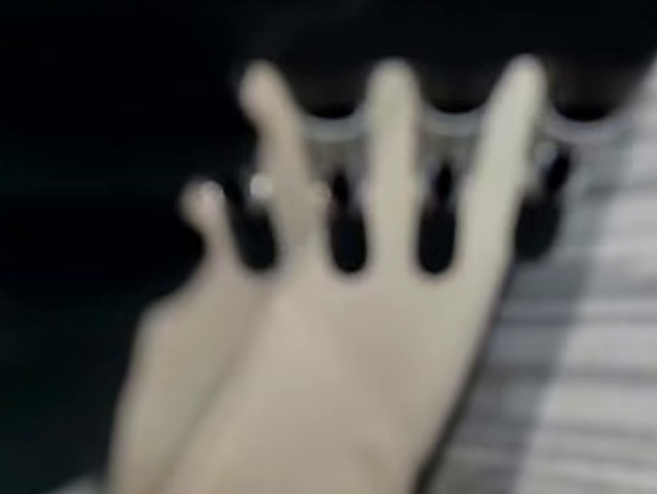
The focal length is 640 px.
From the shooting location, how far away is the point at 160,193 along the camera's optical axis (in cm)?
7.3

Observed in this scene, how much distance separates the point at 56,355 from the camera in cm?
8.4

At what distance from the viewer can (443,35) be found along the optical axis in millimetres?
76

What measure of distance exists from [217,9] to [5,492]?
74 mm

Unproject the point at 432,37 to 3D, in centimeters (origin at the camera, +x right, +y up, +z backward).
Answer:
(1.2, 2.3, -7.6)

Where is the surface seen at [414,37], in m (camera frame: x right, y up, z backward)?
(0.010, 0.022, -0.076)

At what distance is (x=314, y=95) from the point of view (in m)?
0.10

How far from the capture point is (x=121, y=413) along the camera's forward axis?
10.3 cm

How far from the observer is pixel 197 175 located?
2.76 inches

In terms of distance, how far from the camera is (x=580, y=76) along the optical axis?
0.269ft

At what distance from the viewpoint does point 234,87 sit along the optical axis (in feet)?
0.22

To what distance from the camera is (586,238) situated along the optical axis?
67.9cm

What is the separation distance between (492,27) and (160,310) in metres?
0.05

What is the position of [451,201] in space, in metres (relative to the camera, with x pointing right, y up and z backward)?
(0.026, 0.009, -0.140)
